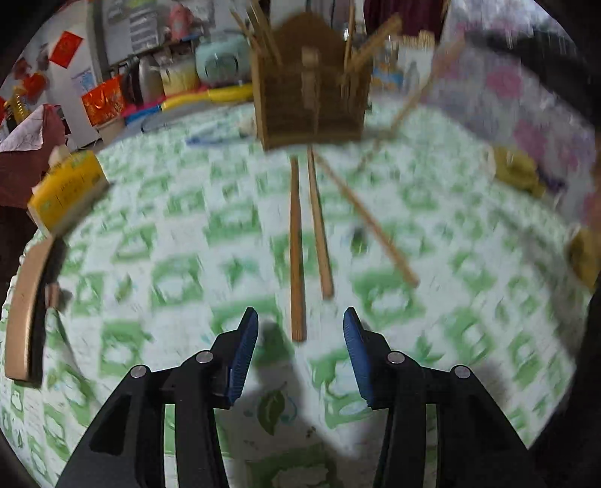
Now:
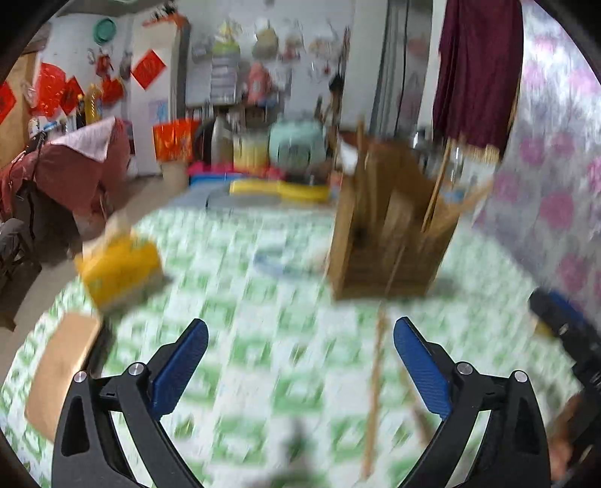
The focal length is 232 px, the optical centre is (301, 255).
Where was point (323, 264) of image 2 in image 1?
[251, 128]
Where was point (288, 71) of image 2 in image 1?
[210, 4]
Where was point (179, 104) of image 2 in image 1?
[103, 67]
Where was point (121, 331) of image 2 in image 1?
[72, 242]
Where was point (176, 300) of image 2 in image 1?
[118, 196]
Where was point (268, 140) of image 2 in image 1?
[194, 61]
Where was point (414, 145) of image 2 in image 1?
[344, 38]
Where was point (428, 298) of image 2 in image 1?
[365, 141]
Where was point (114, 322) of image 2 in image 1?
[66, 239]
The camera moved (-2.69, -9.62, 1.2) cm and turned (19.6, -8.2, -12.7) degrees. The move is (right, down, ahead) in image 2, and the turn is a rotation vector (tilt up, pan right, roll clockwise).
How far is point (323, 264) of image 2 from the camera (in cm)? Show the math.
Match in image 1: (251, 128)
Lens distortion: too large to triangulate
Depth ≈ 33.6 cm
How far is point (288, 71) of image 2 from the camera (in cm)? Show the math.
Match in image 1: (210, 4)
Lens distortion: too large to triangulate
Depth ≈ 168.7 cm
